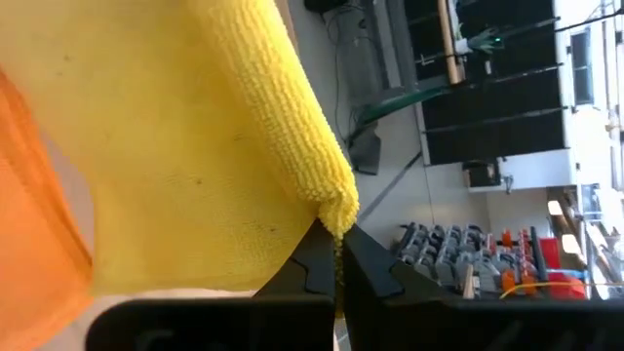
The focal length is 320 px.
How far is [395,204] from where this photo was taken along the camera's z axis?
325.3 centimetres

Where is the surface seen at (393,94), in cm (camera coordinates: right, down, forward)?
(64.5, -64.9, 246.9)

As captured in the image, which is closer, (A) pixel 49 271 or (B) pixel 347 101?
(A) pixel 49 271

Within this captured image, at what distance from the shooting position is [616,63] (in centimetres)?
303.7

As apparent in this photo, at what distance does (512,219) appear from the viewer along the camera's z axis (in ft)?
13.544

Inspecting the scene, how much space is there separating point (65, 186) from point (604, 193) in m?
4.799

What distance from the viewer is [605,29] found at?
2.951m

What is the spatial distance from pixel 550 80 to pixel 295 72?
414.6 centimetres

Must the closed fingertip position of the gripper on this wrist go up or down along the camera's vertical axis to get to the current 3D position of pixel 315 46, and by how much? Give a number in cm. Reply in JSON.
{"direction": "up", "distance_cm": 92.8}

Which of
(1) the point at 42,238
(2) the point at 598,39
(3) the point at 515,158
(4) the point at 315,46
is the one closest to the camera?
(1) the point at 42,238

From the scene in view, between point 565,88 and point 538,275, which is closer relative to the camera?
point 538,275

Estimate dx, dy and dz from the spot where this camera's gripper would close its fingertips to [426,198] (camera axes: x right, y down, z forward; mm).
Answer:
(1500, 261, 4011)

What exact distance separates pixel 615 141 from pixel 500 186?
1191 mm

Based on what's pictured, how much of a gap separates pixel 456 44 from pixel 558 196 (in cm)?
298.7

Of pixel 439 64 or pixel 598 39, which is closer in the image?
pixel 439 64

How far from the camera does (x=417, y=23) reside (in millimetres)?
2424

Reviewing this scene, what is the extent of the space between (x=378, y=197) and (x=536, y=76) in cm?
218.1

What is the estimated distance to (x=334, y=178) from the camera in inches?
4.05

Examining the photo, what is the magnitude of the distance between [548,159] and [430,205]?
1452 mm

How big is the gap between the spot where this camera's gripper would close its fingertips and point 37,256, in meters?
0.172

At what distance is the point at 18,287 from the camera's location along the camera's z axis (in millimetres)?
163

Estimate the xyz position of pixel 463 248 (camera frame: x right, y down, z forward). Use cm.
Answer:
(135.1, 62.9, 278.1)

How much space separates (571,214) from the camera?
3.755 m

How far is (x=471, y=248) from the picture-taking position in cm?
277.8

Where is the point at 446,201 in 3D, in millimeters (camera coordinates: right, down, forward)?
(1801, 324, 4197)

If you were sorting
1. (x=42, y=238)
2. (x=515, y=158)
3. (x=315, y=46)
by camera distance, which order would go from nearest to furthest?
(x=42, y=238) → (x=315, y=46) → (x=515, y=158)

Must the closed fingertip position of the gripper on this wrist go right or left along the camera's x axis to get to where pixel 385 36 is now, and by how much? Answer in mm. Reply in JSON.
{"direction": "right", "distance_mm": 604}
